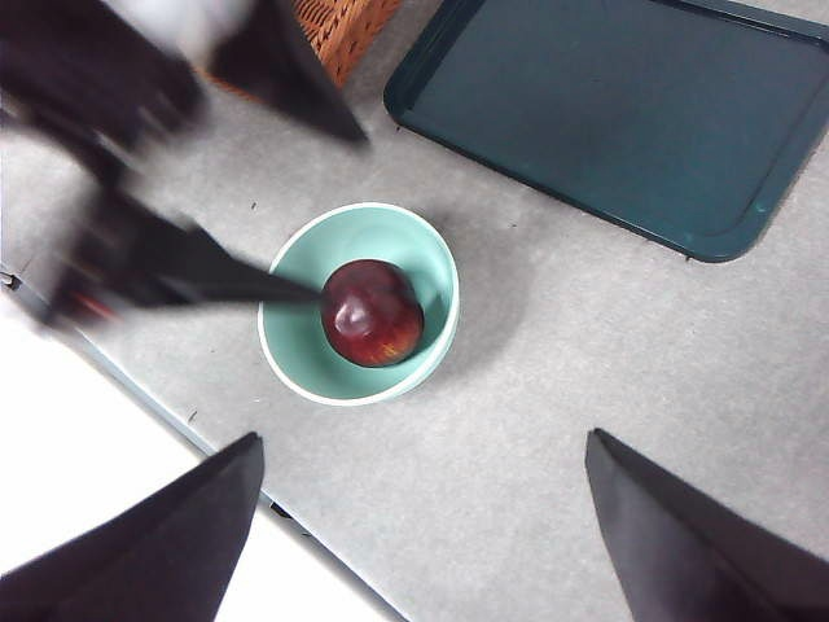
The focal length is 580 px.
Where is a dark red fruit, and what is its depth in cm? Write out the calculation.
Pixel: (372, 314)
Edge pixels: (372, 259), (372, 366)
Size in pixels = 366 - 259 = 107 px
Real size ~ 6.1 cm
Distance from the camera = focal length * real size / size in pixels = 580 * 6.1 / 107 = 33.1 cm
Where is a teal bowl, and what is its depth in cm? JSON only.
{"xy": [384, 232], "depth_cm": 35.4}
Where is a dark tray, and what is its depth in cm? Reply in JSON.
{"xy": [669, 117], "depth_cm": 36.3}
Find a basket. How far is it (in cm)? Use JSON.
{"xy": [341, 29], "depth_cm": 38.7}
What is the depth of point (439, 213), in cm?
39.3
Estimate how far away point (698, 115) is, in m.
0.36
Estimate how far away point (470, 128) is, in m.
0.40
